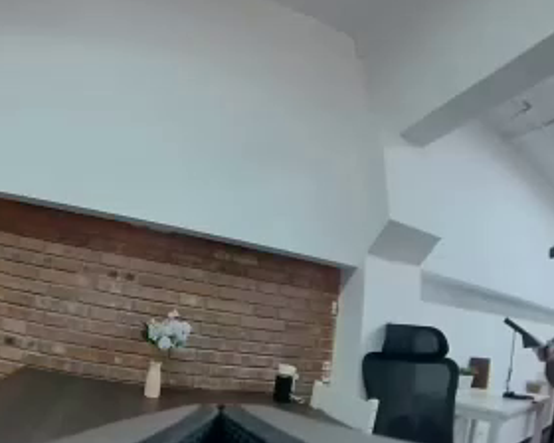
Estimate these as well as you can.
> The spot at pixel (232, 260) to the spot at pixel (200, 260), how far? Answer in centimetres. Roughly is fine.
They're about 15 cm apart.
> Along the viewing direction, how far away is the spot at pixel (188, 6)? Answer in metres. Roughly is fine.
Depth: 1.52 m.
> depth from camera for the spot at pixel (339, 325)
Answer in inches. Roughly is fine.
61 in or so.
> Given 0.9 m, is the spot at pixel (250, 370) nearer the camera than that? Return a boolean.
false
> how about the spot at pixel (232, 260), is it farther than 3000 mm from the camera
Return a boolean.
false
